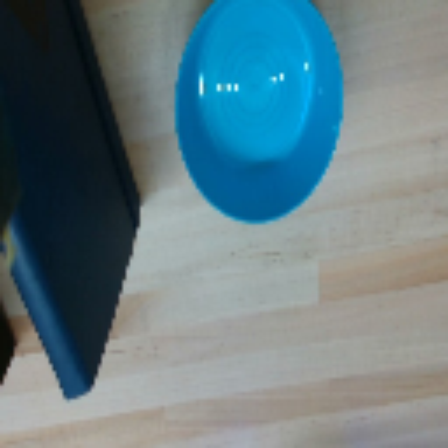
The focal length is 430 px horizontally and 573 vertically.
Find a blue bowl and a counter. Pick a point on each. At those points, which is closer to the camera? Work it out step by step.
Blue bowl: pixel (260, 103), depth ≈ 33.2 cm
Counter: pixel (299, 334), depth ≈ 41.0 cm
Depths: 33.2 < 41.0
Closer to the camera: blue bowl
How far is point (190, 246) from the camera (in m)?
0.376
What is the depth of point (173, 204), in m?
0.362
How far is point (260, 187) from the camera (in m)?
0.332
